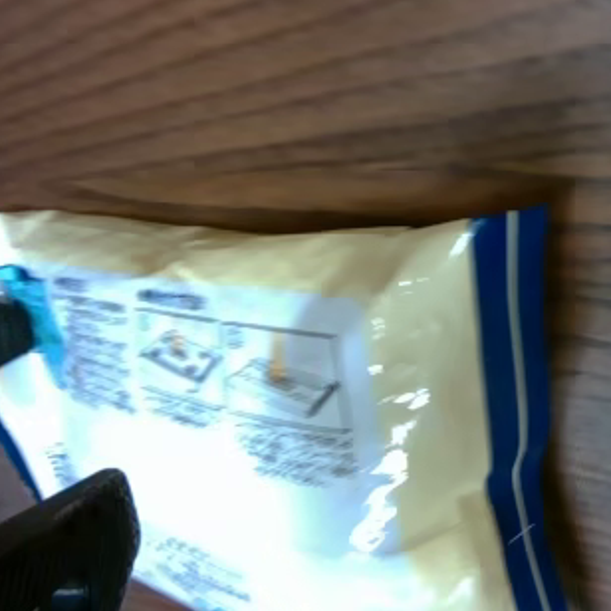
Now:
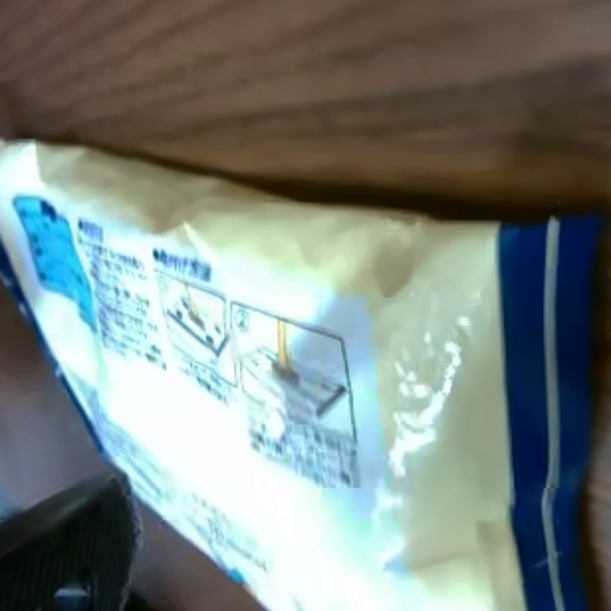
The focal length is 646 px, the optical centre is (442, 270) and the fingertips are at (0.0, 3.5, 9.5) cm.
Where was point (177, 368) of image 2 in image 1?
[147, 409]
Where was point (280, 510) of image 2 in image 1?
[270, 526]
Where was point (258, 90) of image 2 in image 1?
[219, 136]
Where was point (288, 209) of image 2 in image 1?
[276, 239]
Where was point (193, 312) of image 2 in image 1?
[175, 345]
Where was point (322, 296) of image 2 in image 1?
[313, 303]
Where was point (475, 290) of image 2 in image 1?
[452, 275]
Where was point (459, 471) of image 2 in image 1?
[445, 447]
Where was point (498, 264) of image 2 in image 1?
[471, 250]
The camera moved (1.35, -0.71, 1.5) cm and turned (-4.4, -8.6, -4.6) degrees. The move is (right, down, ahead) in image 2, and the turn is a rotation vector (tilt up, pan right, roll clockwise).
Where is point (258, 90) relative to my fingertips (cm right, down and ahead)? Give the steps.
In image 1: (219, 136)
Lens distortion: small
Without the rotation = (219, 136) rotated by (4.4, 8.6, 4.6) degrees = (333, 76)
Disparity in x = 333 − 258 = 75 px
Pixels from centre = 333 − 442 = -109 px
Depth = (focal length × move right − pixels from centre × move ahead) / disparity = (646 × 1.35 − (-109) × 1.5) / 75 = (872.1 − (-163.5)) / 75 = 1035.6 / 75 = 13.8 cm
Right of the camera = (x − centre x) × depth / focal length = (258 − 442) × 13.8 / 646 = -3.9 cm
Down from the camera = (y − centre y) × depth / focal length = (90 − 270) × 13.8 / 646 = -3.8 cm
From the fingertips = (right, down, depth) − fingertips = (-3.9, -3.8, 13.8) − (0.0, 3.5, 9.5) = (-3.9, -7.3, 4.3) cm
Between the fingers? no
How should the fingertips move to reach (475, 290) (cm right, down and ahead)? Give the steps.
In image 1: (452, 275)
Lens distortion: small
Without the rotation = (452, 275) rotated by (4.4, 8.6, 4.6) degrees = (552, 230)
Disparity in x = 552 − 475 = 77 px
Pixels from centre = 552 − 442 = 110 px
Depth = (focal length × move right − pixels from centre × move ahead) / disparity = (646 × 1.35 − 110 × 1.5) / 77 = (872.1 − 165) / 77 = 707.1 / 77 = 9.2 cm
Right of the camera = (x − centre x) × depth / focal length = (475 − 442) × 9.2 / 646 = 0.5 cm
Down from the camera = (y − centre y) × depth / focal length = (290 − 270) × 9.2 / 646 = 0.3 cm
From the fingertips = (right, down, depth) − fingertips = (0.5, 0.3, 9.2) − (0.0, 3.5, 9.5) = (0.5, -3.2, -0.3) cm
Between the fingers? no
